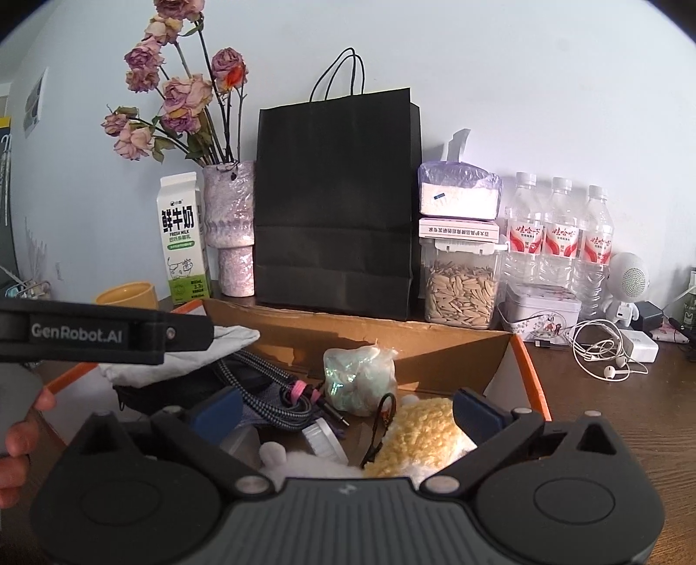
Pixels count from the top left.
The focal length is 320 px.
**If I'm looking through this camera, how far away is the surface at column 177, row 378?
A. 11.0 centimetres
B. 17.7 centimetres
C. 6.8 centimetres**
B

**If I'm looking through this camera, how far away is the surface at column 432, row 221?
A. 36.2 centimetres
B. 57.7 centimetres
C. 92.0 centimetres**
A

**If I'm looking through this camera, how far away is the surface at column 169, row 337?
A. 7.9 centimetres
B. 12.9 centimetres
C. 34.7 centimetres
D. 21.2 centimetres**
B

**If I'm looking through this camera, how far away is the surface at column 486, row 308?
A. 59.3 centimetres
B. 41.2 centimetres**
B

